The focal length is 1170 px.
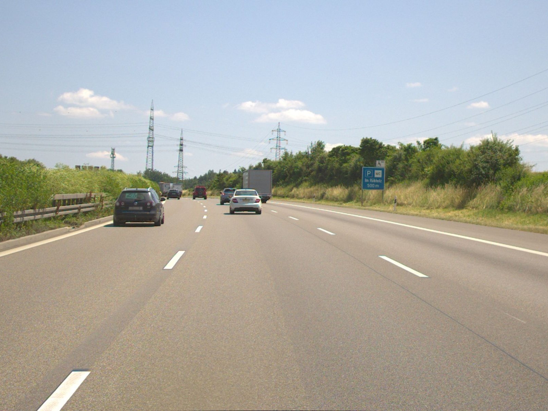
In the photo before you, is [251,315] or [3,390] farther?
[251,315]

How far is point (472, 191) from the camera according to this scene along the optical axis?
72913mm

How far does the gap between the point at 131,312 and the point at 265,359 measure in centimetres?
397

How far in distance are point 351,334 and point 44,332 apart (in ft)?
10.2

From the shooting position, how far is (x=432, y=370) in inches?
384

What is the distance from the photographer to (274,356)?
34.1 ft

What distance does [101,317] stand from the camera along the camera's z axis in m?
13.3

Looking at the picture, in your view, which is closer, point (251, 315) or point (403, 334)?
point (403, 334)

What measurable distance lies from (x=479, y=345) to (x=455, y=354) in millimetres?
734

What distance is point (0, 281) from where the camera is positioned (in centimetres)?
1781

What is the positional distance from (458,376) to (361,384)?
939 millimetres

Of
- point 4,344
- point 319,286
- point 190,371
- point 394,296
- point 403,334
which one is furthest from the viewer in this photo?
point 319,286

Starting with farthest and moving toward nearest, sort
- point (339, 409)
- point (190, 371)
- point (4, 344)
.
point (4, 344) → point (190, 371) → point (339, 409)

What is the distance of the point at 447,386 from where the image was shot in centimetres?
898

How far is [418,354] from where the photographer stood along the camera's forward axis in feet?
34.9

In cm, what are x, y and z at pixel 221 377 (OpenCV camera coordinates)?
(-42, 135, 927)

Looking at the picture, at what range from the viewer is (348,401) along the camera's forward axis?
8.37 meters

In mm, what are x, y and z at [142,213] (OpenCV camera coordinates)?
(-4717, 295, 42226)

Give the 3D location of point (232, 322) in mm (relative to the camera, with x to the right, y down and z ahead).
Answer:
(-469, 1305, 13220)

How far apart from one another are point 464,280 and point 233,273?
394cm

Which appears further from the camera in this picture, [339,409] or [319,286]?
[319,286]

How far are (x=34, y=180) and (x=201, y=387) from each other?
24512 mm

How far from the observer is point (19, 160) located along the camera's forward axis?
105ft
